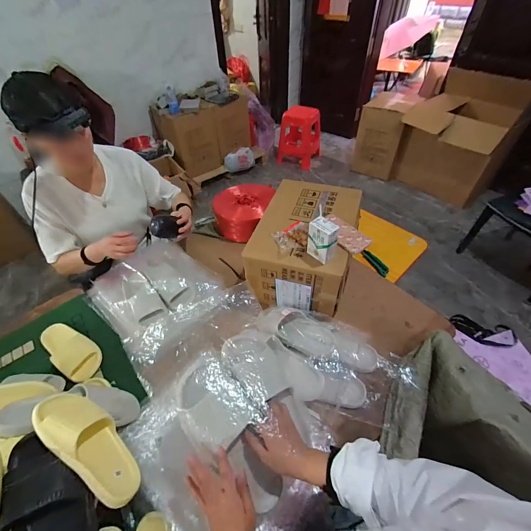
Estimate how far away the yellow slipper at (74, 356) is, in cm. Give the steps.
Edges: (44, 329), (96, 373)
Real size parallel to the image plane ~ 20.2 cm
Apparent size = sqrt((96 - 44)**2 + (373 - 329)**2) = 68 px
Focal length ~ 270 px
Distance from the camera = focal length * real size / apparent size = 270 * 20.2 / 68 = 80.2 cm
